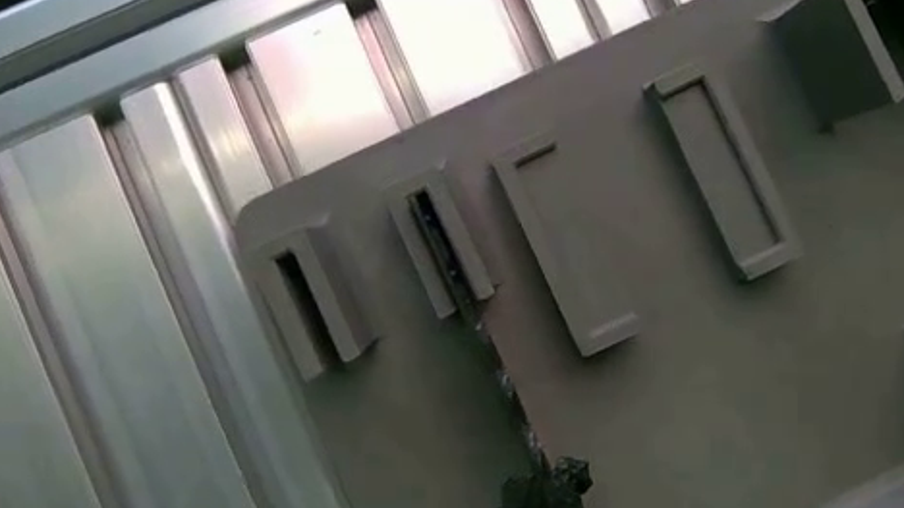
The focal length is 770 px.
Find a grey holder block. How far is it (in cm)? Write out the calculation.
Position in the image: (696, 107)
Edges: (678, 71), (775, 267)
Size in pixels = √((775 − 678)² + (267 − 71)²) = 219 px
True size ≈ 5.7 cm
Distance from the camera = focal length × true size / size in pixels = 770 × 5.7 / 219 = 20.0 cm
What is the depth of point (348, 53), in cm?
21.9
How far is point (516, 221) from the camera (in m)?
0.21
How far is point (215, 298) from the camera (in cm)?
21.5
